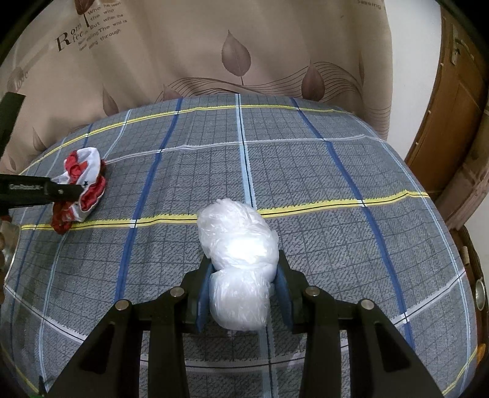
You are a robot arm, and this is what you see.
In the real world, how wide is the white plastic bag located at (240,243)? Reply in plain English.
3.3 cm
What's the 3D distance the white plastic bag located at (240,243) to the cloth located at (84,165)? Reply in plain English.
Somewhere around 20.7 cm.
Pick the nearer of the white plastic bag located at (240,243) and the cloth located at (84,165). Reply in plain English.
The white plastic bag, it seems.
